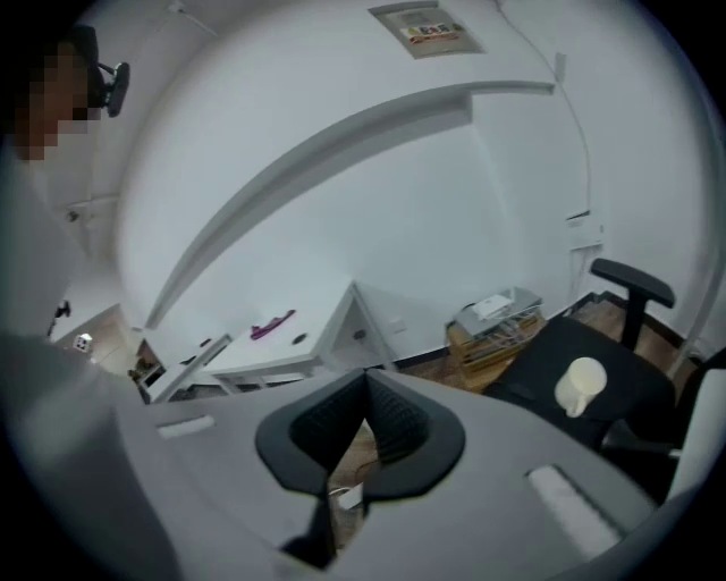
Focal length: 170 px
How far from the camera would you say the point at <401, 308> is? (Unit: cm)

Depth: 100.1 centimetres.

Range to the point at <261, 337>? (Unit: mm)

Estimated at 737 millimetres.

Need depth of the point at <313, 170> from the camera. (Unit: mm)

Somewhere near 764 millimetres.

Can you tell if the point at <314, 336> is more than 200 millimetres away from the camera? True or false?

true

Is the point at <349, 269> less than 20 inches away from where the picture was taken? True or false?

false

